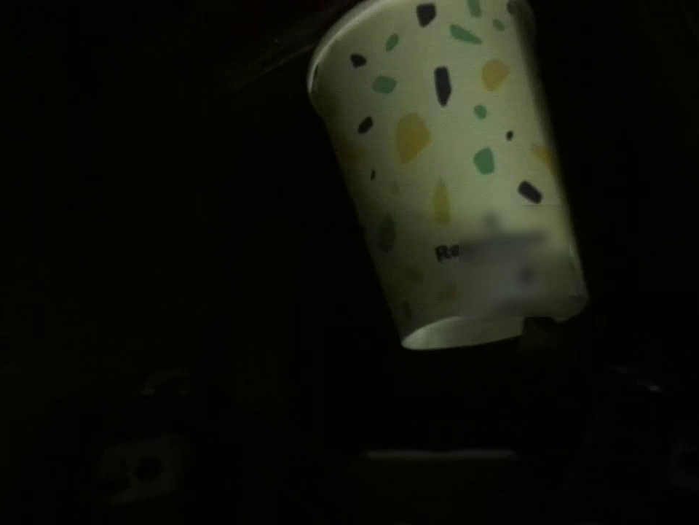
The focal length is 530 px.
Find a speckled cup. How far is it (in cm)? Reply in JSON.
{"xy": [438, 168], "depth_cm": 17.0}
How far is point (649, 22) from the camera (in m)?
0.147
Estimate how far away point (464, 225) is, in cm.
16.3
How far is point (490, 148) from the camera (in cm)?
16.9
